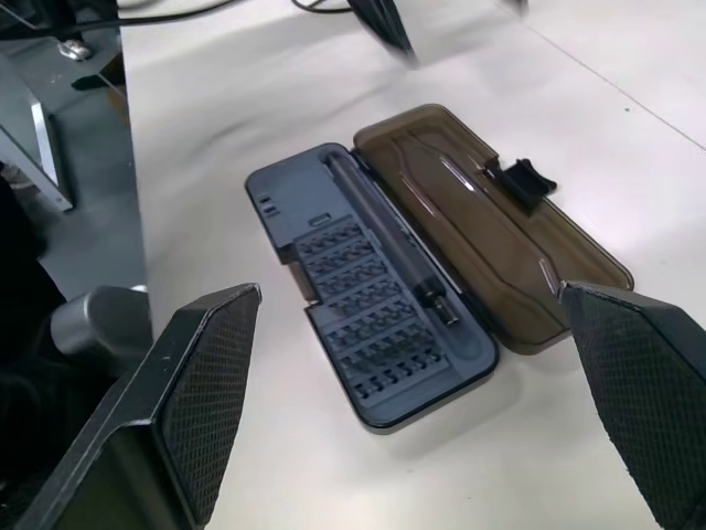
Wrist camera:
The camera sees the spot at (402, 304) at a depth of 24 cm.
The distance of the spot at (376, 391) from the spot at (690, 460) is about 16 cm.
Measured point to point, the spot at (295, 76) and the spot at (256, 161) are 12 cm apart.
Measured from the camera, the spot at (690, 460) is 6 cm away.
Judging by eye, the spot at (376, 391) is 22 cm from the camera.
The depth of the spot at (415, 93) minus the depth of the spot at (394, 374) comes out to 16 cm.
